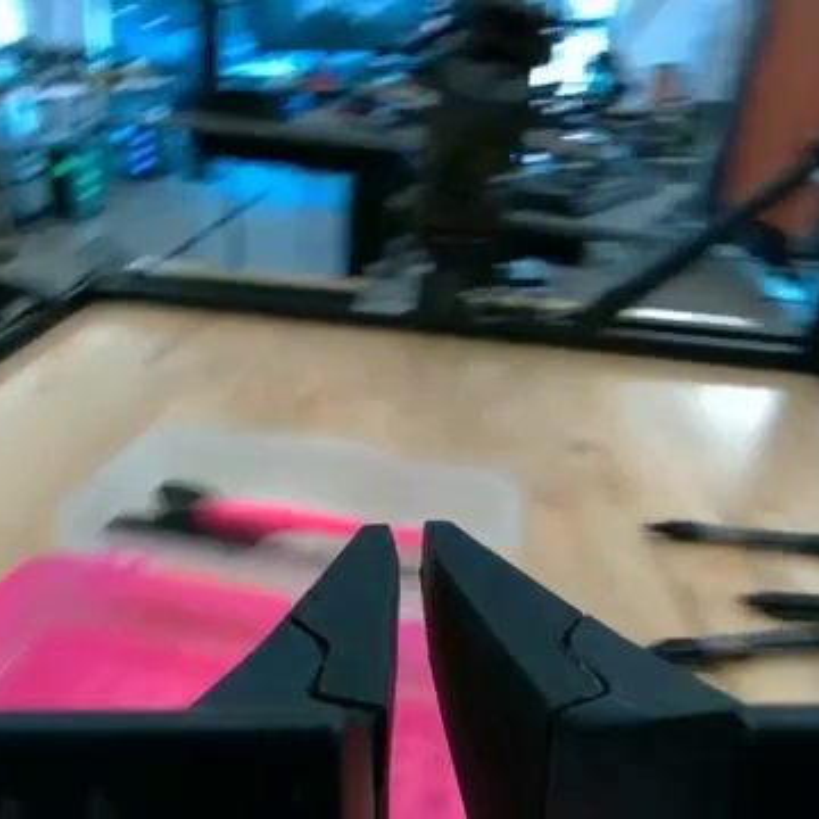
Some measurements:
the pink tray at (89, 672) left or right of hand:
left
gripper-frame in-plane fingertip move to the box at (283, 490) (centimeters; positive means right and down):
[-4.1, 13.3]
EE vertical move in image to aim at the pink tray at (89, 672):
down
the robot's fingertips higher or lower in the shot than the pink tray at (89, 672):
higher
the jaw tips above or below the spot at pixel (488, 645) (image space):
above
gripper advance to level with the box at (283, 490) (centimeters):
29.7
